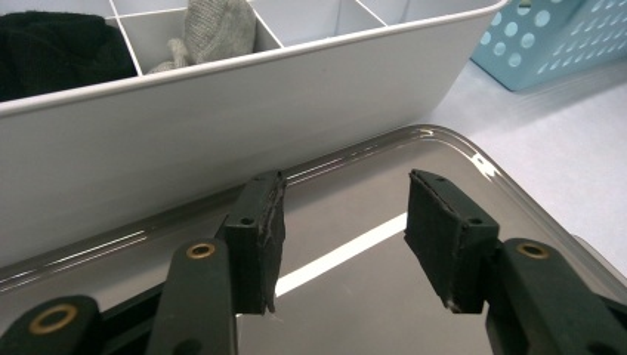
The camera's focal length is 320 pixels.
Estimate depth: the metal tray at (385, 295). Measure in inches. 5.5
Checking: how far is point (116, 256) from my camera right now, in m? 0.136
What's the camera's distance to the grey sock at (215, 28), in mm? 138
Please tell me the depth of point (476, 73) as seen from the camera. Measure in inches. 10.1
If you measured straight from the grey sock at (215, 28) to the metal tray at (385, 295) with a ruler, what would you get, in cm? 13.7
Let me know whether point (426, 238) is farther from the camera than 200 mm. no
